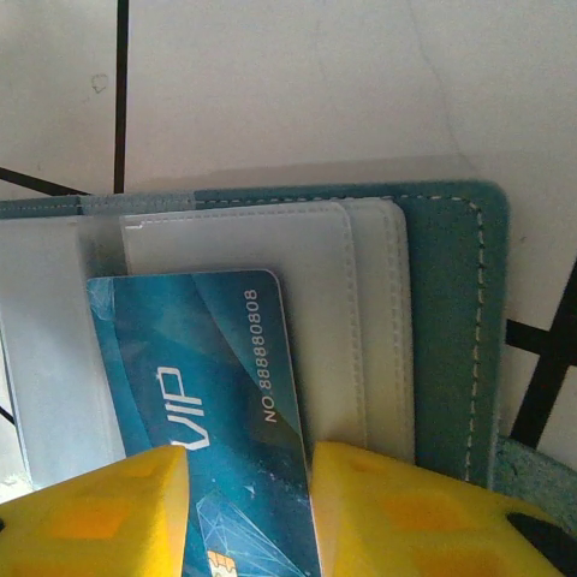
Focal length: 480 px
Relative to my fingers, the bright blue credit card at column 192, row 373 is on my left.
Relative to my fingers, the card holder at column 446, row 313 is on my right.
